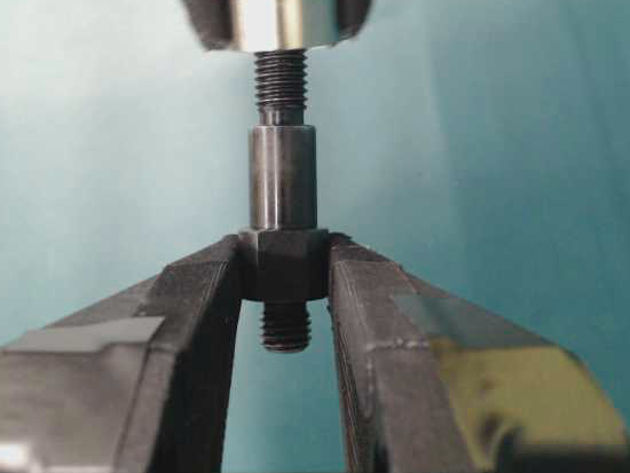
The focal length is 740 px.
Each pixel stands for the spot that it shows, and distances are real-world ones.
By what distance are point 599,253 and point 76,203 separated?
0.151 metres

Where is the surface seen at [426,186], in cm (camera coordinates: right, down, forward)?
(3.3, -1.5, 22.0)

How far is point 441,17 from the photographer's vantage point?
237 mm

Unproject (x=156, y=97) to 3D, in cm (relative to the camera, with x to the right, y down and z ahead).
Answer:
(-4.9, -4.3, 22.9)

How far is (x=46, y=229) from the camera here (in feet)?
0.718

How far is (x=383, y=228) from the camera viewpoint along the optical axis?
0.218 m

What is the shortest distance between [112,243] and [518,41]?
13.8 cm

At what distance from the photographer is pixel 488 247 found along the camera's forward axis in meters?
0.212

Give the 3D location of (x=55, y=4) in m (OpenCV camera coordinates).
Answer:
(-0.087, -0.078, 0.248)

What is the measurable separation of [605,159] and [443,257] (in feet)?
0.178

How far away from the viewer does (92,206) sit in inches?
8.62

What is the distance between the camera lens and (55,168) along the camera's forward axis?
225 mm

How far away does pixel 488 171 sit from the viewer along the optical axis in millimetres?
220

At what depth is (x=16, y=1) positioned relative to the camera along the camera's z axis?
9.88 inches

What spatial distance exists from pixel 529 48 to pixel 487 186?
0.048m

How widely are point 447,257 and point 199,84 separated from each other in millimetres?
92

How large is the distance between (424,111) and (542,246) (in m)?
0.055

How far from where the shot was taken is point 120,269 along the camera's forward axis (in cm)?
21.4
